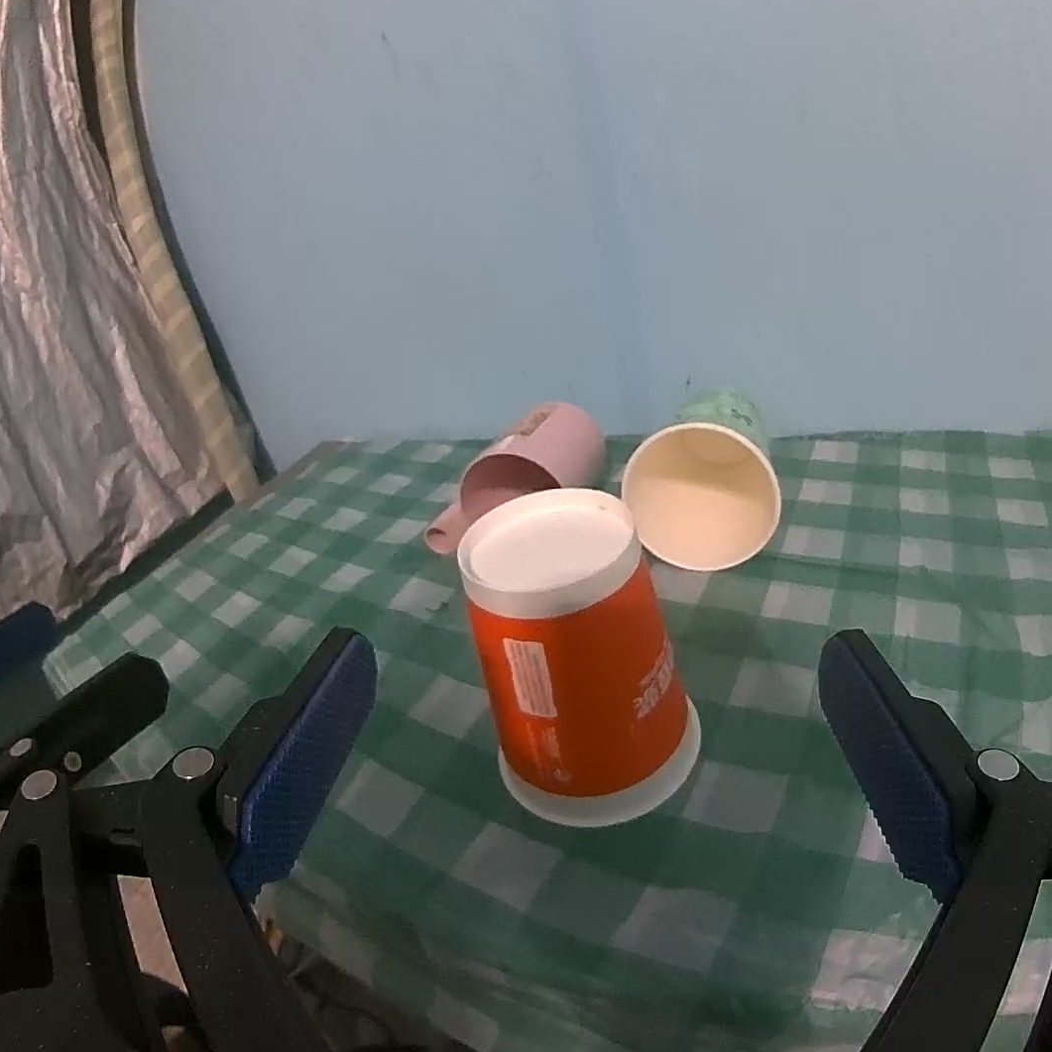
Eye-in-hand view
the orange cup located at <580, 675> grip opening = 6.3 cm
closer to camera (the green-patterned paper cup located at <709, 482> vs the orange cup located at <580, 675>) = The orange cup
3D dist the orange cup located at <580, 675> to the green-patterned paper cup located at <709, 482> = 21.7 cm
